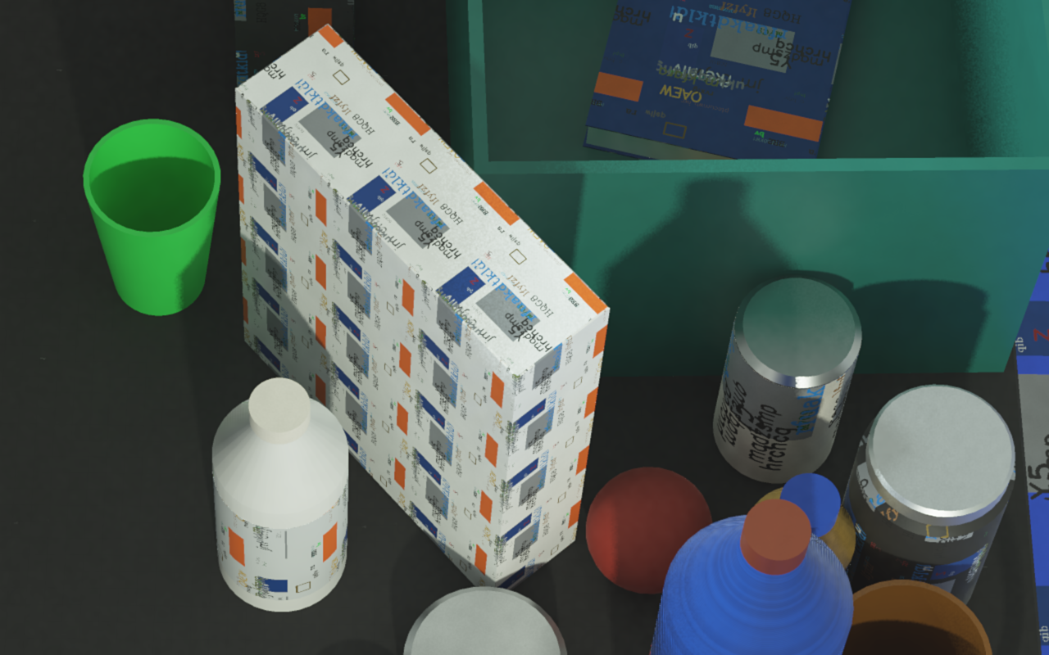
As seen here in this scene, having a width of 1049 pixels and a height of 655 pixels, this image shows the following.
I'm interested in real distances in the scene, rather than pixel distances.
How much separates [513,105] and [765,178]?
29.3 centimetres

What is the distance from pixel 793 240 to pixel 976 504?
0.17 meters

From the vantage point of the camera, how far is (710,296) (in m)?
1.91

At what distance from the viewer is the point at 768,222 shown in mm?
1846

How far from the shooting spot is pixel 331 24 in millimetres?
1951

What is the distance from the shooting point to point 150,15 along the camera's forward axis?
2.08 metres

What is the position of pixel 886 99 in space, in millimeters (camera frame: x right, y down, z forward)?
(207, -130, 2080)

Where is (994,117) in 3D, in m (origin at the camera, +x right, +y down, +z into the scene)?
(0.256, -0.115, 1.985)

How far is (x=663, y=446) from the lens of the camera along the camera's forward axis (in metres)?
1.97

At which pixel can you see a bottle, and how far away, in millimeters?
(280, 498), 1804 millimeters

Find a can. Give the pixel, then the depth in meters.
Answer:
(786,377), 1.859 meters

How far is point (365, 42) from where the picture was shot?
6.837 feet

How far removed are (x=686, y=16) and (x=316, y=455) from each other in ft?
1.35

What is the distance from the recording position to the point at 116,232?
190.1cm

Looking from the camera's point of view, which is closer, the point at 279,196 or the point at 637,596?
the point at 279,196

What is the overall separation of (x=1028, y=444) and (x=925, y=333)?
94.2 centimetres

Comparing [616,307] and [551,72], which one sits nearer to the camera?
[616,307]

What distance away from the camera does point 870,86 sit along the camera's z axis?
6.837 ft
